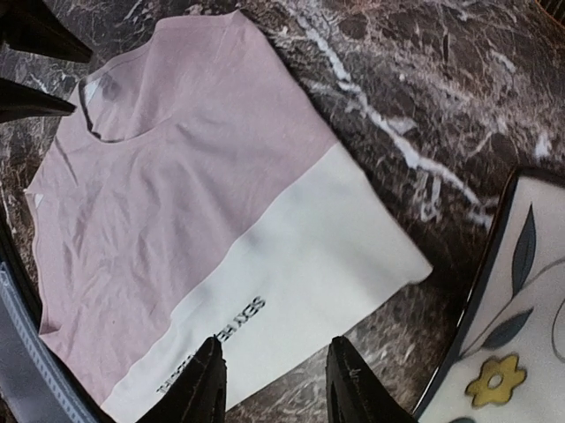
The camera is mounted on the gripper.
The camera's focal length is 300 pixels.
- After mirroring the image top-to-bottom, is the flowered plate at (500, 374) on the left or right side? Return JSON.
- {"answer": "right"}
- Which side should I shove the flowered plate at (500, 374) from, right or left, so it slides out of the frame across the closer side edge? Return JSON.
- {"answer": "left"}
